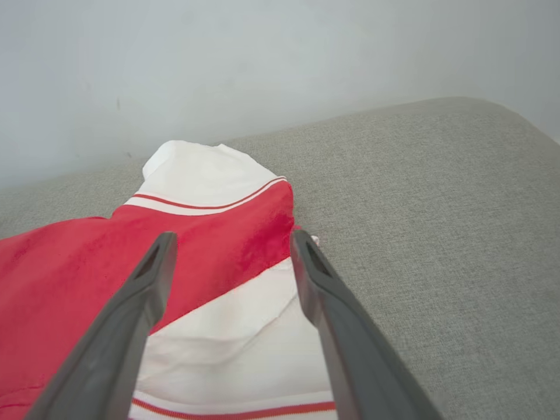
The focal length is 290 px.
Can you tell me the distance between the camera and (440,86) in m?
0.517

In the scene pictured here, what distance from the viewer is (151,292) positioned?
0.078 meters

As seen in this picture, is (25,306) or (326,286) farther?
(25,306)

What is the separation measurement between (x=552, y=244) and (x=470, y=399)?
134mm

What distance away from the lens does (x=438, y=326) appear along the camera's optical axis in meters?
0.181

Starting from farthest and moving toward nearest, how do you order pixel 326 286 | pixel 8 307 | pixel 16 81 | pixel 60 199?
1. pixel 16 81
2. pixel 60 199
3. pixel 8 307
4. pixel 326 286

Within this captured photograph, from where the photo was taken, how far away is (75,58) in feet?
1.256

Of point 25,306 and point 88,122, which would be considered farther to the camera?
point 88,122

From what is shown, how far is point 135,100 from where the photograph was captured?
438 mm

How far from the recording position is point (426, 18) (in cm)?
44.1

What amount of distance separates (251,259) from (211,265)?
0.029 metres

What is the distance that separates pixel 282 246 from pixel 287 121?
1.142ft

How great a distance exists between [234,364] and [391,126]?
0.290m

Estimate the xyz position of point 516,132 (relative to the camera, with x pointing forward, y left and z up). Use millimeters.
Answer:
(320, -239, 78)

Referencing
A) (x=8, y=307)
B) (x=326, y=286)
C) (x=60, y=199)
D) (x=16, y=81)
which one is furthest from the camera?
(x=16, y=81)

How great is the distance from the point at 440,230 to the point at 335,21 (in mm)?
338

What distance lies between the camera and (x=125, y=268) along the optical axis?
0.214 metres

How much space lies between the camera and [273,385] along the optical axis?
0.518ft

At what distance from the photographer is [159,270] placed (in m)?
0.085

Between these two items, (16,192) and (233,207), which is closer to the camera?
(233,207)

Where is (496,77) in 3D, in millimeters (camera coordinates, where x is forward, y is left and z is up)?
(522, -354, 218)

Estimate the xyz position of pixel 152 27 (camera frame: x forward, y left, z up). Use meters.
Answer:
(0.380, 0.170, 0.245)

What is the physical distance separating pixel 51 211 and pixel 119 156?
0.242m
